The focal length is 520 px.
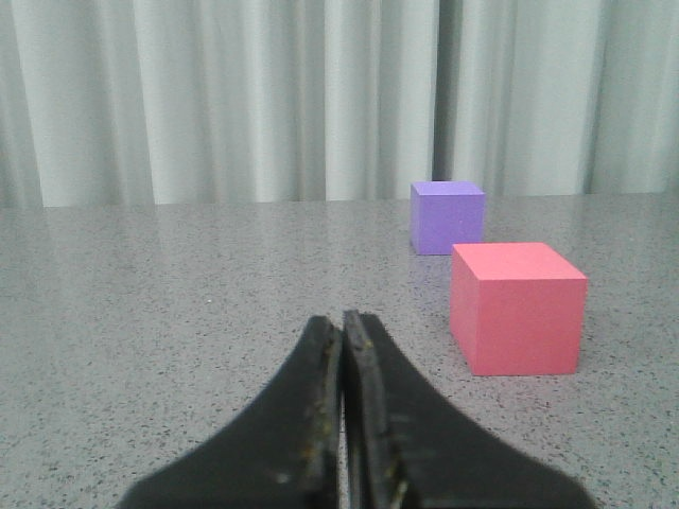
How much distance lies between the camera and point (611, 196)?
0.703m

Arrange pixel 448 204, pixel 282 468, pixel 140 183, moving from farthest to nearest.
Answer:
pixel 140 183 > pixel 448 204 > pixel 282 468

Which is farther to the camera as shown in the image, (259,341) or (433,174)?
(433,174)

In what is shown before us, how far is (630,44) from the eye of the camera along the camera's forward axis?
0.709 metres

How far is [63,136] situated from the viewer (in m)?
0.667

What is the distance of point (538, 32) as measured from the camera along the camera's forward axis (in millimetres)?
691

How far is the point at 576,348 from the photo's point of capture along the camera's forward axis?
29.8 cm

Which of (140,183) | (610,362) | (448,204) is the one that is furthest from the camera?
(140,183)

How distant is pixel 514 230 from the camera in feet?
1.860

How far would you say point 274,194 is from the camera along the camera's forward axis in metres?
0.705

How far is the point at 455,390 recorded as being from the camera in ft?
0.945

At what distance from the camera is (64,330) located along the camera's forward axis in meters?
0.364

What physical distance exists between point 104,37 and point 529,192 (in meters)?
0.607

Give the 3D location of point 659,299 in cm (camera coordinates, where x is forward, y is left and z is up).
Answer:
(39.7, -24.1, -5.2)

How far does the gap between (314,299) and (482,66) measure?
17.22 inches

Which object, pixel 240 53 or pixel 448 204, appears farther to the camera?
pixel 240 53

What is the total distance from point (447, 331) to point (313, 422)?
292 millimetres

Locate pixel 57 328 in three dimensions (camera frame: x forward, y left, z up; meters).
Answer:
(0.366, 0.197, -0.068)

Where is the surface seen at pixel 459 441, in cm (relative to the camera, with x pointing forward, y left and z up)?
(6.9, -1.6, -2.8)

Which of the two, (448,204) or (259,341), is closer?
(259,341)

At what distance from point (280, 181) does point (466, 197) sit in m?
0.301

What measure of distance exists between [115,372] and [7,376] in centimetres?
6.2

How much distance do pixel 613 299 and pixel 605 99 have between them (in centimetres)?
45.0
